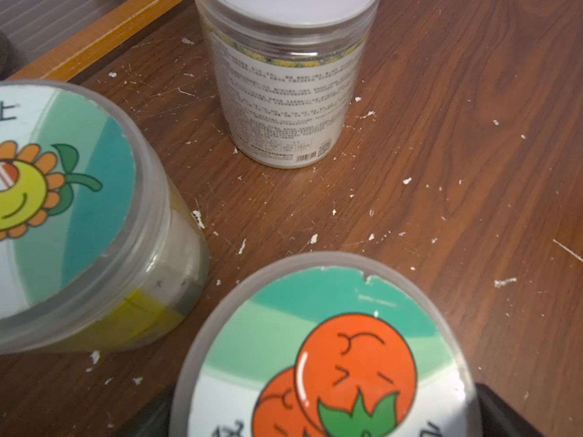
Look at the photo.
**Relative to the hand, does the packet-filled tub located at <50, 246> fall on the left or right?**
left

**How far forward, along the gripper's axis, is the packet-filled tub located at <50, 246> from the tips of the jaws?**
about 11 millimeters

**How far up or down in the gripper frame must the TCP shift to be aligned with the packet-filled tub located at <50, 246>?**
up: 42 millimeters

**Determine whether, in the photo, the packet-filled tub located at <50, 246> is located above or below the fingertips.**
above

